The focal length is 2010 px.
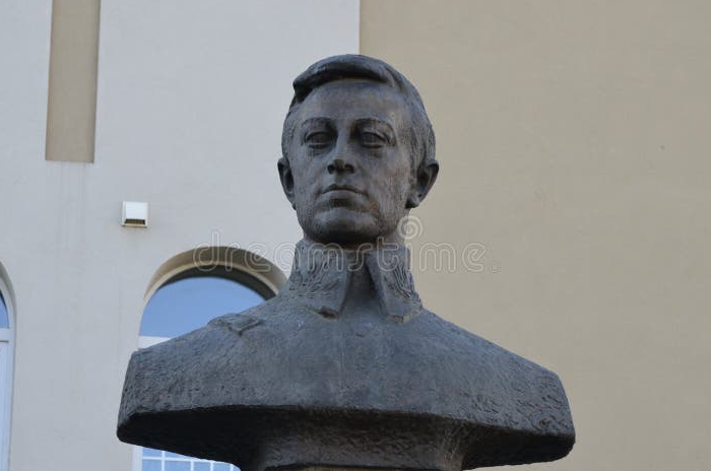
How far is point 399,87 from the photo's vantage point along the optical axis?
6.33m

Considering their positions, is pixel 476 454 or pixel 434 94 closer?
pixel 476 454

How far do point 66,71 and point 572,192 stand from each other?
134 inches

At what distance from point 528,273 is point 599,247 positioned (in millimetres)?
534

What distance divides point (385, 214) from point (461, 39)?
7.62 m

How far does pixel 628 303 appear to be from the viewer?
13.0 meters

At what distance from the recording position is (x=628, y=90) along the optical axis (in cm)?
1366

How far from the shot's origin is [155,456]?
1229 cm

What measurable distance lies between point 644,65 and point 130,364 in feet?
27.7

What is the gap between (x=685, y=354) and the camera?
13062 millimetres

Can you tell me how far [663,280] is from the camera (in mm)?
13180

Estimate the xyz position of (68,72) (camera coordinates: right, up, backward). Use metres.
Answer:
(-1.86, 1.06, -13.04)

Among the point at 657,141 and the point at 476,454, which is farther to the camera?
the point at 657,141

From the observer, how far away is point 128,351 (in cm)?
1215

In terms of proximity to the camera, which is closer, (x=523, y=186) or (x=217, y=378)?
(x=217, y=378)

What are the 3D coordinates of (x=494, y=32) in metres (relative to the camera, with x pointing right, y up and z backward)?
(0.94, 1.37, -13.67)

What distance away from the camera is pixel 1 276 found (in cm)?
1266

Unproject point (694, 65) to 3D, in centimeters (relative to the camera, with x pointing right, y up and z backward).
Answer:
(235, 118, -1396)

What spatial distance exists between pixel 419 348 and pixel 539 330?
6.95 metres

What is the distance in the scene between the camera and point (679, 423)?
12.8 meters

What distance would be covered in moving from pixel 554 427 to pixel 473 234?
7.06 meters
